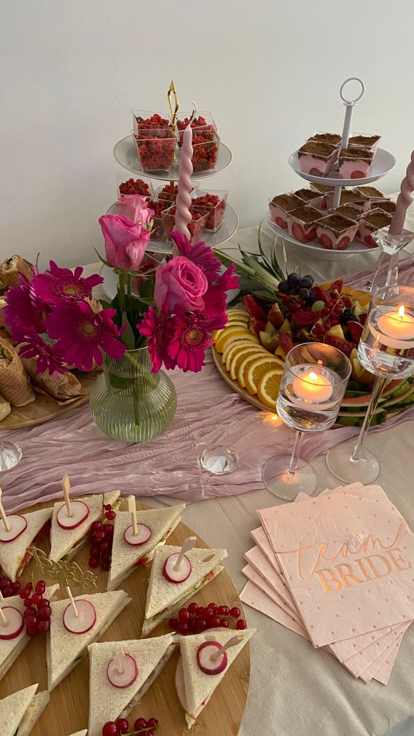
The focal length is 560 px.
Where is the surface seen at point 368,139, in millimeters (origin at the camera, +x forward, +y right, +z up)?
(1689, 488, 691)

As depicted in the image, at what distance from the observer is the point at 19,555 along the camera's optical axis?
891 mm

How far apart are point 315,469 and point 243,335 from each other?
0.40m

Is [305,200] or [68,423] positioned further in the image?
[305,200]

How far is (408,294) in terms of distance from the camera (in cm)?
106

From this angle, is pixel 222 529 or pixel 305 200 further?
pixel 305 200

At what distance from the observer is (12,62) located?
165cm

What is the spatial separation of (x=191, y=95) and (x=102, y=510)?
162cm

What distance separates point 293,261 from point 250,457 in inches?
30.8

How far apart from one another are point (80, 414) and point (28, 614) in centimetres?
47

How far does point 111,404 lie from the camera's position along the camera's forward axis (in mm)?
1081

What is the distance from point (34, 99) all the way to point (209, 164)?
74cm

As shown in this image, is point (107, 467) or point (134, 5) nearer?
point (107, 467)

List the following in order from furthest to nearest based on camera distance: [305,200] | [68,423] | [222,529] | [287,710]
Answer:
1. [305,200]
2. [68,423]
3. [222,529]
4. [287,710]

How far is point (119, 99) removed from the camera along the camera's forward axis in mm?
1883

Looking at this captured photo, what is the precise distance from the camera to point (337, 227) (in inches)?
62.2

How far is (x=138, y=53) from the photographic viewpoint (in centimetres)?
183

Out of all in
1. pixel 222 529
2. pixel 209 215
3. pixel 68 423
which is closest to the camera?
pixel 222 529

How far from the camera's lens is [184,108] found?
203 cm

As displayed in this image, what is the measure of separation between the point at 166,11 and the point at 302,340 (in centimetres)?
124

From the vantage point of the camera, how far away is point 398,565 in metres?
0.93

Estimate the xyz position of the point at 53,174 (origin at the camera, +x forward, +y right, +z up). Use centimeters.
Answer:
(193, -53, 67)

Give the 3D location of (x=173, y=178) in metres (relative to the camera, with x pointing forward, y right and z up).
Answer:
(1.32, -0.08, 0.45)
